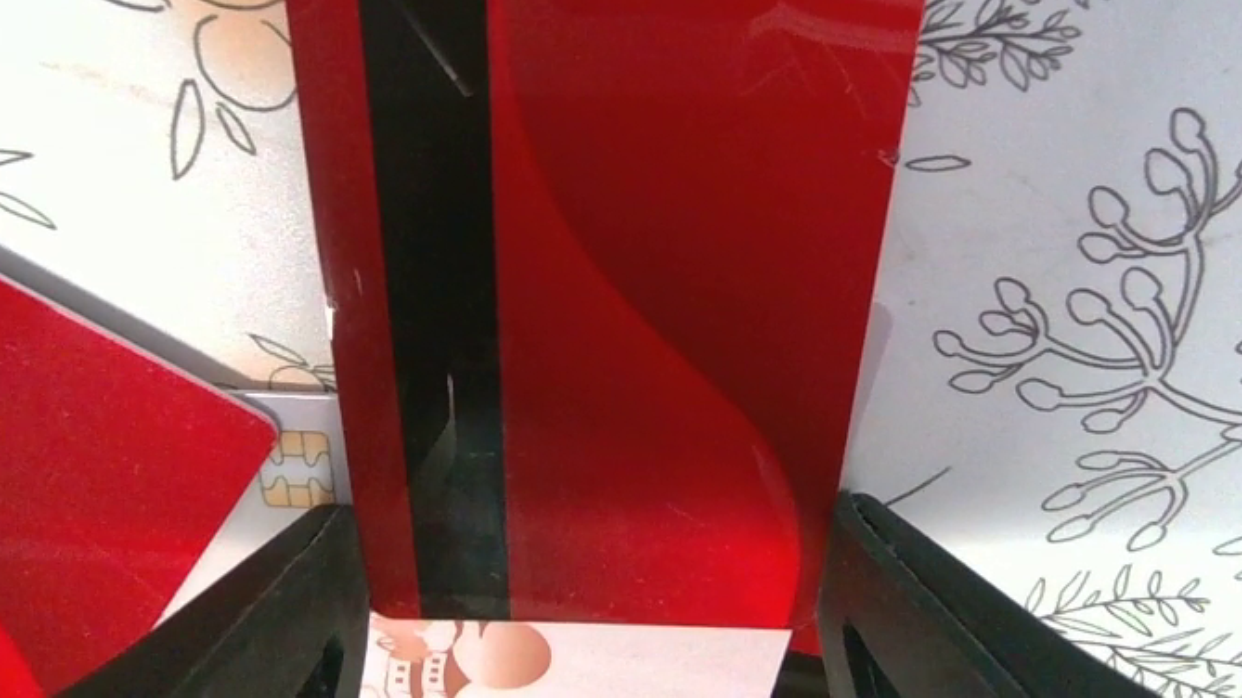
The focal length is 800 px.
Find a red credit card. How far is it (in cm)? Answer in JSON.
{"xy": [606, 12], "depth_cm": 6.6}
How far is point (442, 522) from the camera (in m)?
0.092
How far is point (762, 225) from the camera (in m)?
0.075
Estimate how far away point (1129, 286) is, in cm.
7.9
